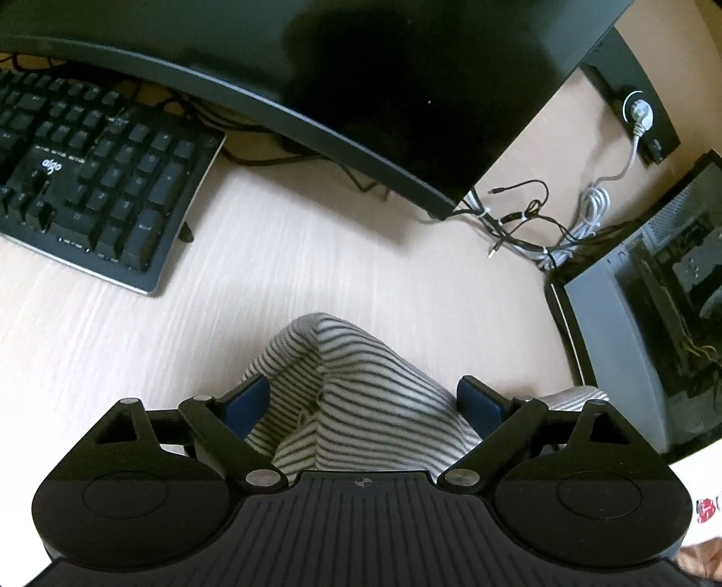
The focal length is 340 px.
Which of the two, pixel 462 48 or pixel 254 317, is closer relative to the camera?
pixel 462 48

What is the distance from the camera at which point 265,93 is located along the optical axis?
0.17 meters

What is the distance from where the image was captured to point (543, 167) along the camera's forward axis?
412mm

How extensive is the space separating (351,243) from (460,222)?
0.22 meters

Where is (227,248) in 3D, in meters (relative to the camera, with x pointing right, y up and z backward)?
(-0.093, 0.033, -0.229)

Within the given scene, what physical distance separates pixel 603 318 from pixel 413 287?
316 millimetres

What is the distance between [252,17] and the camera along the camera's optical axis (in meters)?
0.14

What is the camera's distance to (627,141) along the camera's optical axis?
0.35 m

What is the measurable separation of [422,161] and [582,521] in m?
0.21

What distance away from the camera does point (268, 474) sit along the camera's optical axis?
0.204ft

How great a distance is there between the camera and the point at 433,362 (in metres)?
0.28

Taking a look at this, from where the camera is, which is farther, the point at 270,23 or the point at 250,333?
the point at 250,333

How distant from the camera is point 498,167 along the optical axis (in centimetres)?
41.7

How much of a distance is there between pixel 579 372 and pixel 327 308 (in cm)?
43.2

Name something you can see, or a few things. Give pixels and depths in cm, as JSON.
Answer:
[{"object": "black keyboard", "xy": [95, 190], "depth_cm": 14.9}, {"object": "striped garment", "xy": [357, 398], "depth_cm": 12.6}, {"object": "dark monitor", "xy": [361, 77], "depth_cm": 16.7}]

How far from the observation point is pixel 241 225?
0.25 m

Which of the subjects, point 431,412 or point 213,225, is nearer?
point 431,412

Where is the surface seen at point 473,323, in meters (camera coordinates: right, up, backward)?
(0.122, -0.031, -0.349)
